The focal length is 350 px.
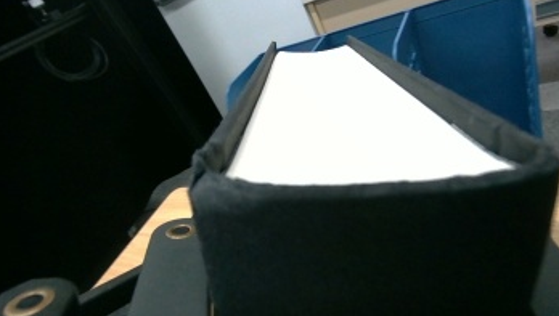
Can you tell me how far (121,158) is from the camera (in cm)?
168.7

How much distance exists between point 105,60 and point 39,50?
255 millimetres

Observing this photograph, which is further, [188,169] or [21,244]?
[188,169]

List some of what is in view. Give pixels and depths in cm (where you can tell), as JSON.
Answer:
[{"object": "black book", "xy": [375, 117]}, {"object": "rack", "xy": [477, 36], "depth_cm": 28.1}]

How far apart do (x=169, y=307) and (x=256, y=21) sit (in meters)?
1.68

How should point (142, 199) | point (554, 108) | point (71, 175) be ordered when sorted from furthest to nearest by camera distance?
point (142, 199)
point (71, 175)
point (554, 108)

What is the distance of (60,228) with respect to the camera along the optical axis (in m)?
1.49

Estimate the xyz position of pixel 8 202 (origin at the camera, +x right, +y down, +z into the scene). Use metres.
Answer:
(-0.994, 0.165, 1.330)

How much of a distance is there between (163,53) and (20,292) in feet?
5.48

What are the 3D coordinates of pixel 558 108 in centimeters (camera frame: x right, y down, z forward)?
(108.1, -19.3, 128.7)

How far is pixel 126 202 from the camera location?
1733 millimetres

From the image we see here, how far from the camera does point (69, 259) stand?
5.029 ft

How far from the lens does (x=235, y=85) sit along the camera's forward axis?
13.94 inches

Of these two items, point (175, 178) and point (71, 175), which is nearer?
point (71, 175)

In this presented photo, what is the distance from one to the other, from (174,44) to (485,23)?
4.889ft

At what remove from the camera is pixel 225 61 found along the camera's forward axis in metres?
1.80

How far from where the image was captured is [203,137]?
5.907 feet

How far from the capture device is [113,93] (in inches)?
64.08
